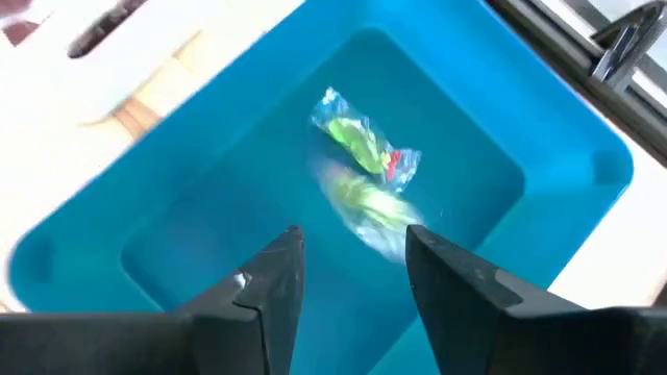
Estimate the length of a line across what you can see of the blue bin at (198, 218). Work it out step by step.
True span ≈ 18.4 cm
Edge pixels: (206, 84), (431, 352)
Apparent span = √((431 - 206)² + (352 - 84)²) = 350 px
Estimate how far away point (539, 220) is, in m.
0.206
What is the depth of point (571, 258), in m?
0.165
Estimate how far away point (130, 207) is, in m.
0.187
